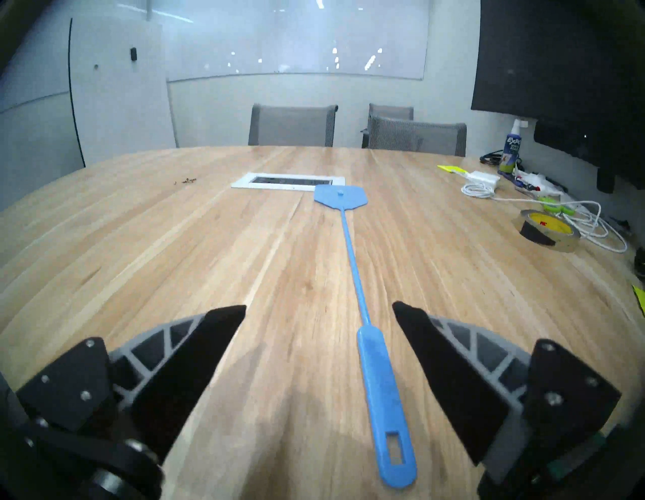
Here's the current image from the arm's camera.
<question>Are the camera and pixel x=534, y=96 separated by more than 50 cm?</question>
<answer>yes</answer>
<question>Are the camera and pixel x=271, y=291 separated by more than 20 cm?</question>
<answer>yes</answer>
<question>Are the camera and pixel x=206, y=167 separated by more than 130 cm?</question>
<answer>no</answer>
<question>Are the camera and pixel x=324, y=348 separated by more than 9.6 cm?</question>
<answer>yes</answer>
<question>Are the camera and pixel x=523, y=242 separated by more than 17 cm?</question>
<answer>yes</answer>
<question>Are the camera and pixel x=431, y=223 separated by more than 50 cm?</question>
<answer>no</answer>
